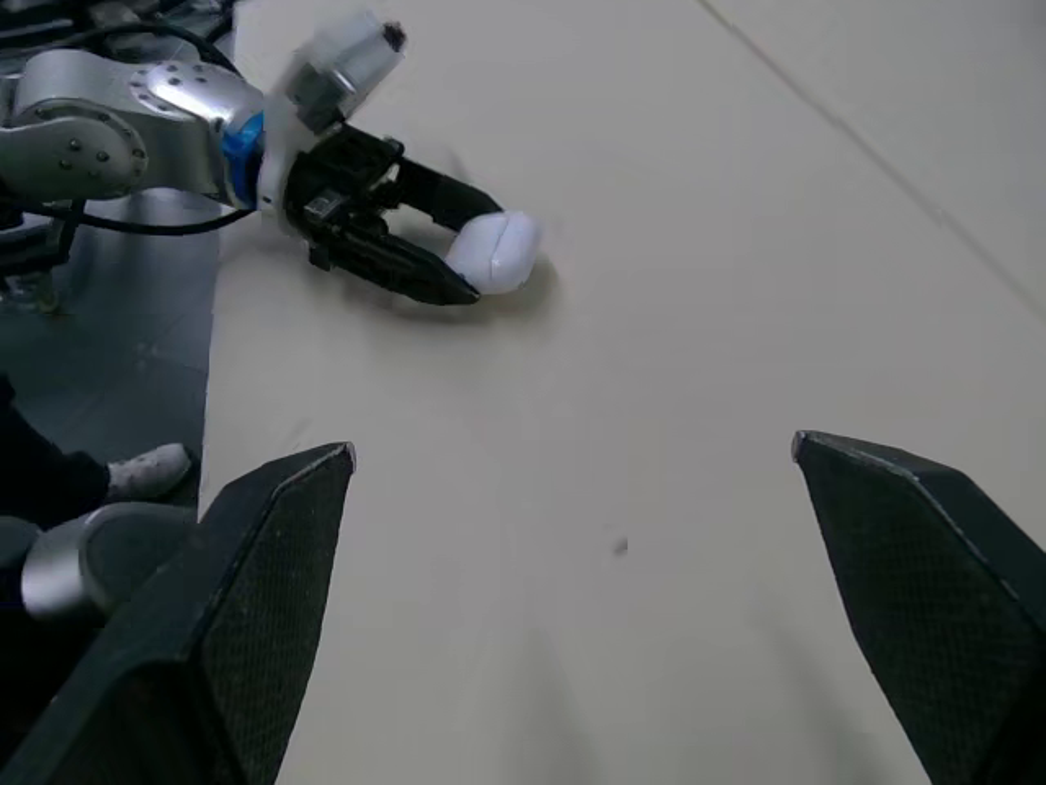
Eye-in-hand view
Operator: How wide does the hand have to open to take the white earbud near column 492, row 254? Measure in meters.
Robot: 0.040 m
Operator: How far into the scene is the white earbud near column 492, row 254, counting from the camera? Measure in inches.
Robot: 12.0 in
